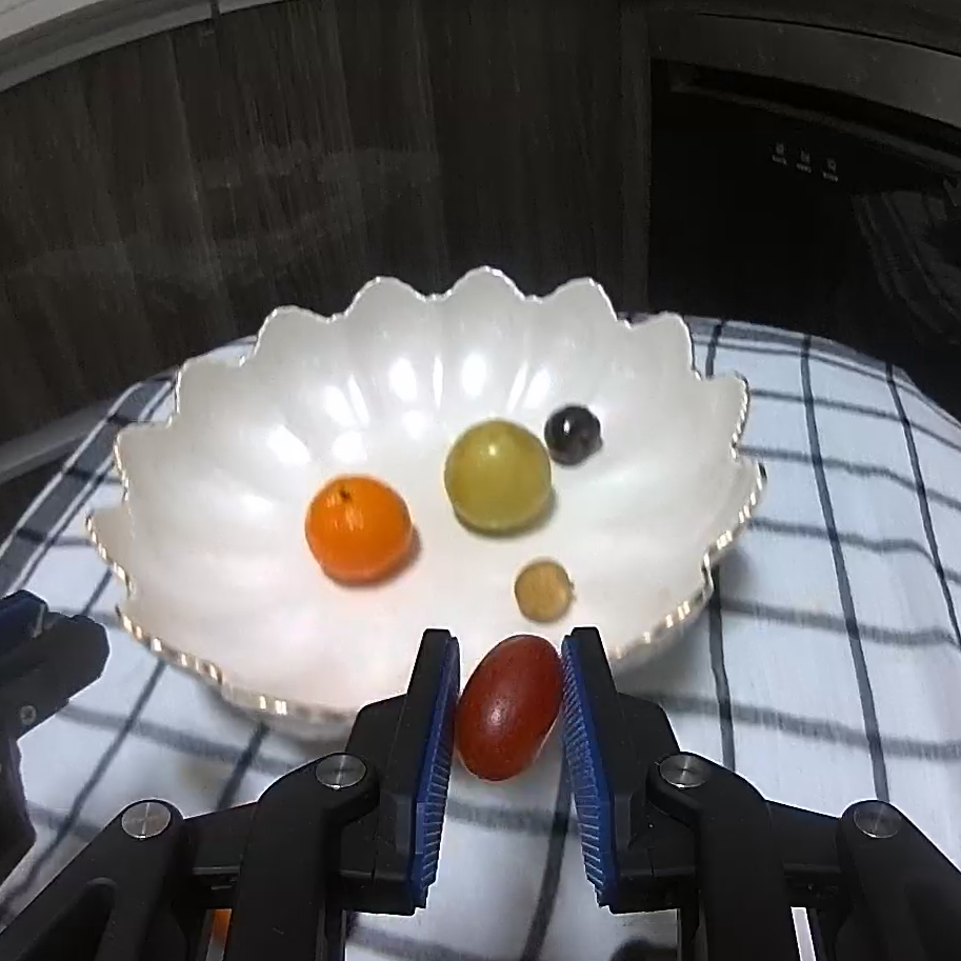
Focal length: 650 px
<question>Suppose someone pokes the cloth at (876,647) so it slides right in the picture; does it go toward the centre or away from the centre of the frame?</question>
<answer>Away from the centre.</answer>
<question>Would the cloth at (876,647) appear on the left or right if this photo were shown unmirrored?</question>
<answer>Right.</answer>
